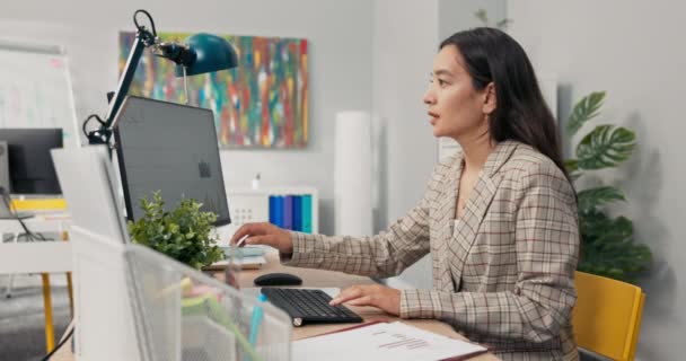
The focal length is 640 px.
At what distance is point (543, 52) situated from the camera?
3311 mm

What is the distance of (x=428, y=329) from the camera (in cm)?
103

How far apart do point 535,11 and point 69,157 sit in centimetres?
324

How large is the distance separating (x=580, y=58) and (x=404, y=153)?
1.54m

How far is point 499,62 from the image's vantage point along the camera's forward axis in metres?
1.34

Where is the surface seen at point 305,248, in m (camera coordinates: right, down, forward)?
(-0.09, 0.16, 1.48)

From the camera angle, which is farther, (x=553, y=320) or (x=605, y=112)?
(x=605, y=112)

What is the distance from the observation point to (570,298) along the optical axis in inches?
44.9

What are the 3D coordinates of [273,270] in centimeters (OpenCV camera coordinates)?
(-17, 22, 159)

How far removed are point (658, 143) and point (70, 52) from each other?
3.78m

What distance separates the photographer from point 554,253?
3.77ft

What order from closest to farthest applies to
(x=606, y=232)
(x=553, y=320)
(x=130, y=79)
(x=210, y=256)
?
(x=210, y=256)
(x=553, y=320)
(x=130, y=79)
(x=606, y=232)

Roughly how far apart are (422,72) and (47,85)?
2.56 m

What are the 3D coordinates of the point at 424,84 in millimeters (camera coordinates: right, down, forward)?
(496, -585, 3902)

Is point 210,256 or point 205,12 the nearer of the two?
point 210,256

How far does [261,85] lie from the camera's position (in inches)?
185

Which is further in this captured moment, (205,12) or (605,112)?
(205,12)

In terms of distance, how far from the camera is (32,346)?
316 centimetres

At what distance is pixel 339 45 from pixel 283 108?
2.16 feet

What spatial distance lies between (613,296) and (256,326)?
0.96 m

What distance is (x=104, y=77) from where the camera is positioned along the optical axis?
4527 millimetres

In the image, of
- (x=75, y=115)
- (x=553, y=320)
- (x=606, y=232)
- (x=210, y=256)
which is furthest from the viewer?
(x=75, y=115)

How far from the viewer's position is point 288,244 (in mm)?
1484
